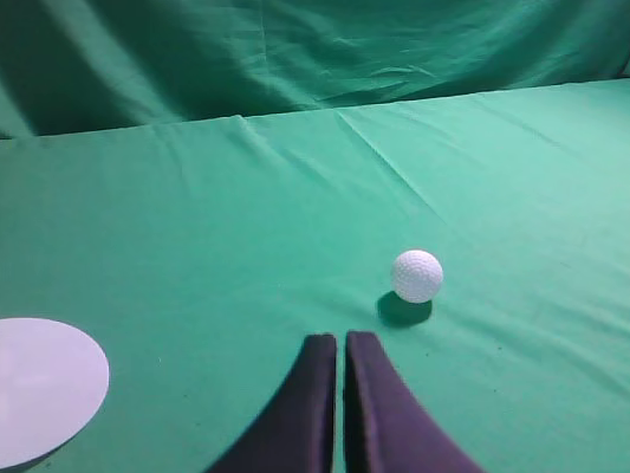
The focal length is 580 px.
> Find the real distance, not the image one, between point [239, 12] and point [222, 356].
49.5cm
> How far from the camera would you say point [539, 336] is?
41.6cm
> Give me the range from the camera to point [222, 356].
39.7cm
> Camera-to-point [391, 460] range?
7.4cm
> I'd like to know the distance between point [487, 376] and point [519, 224].
20.9cm
> Which object, point [519, 224] or point [487, 376], has more distance to the camera?
point [519, 224]
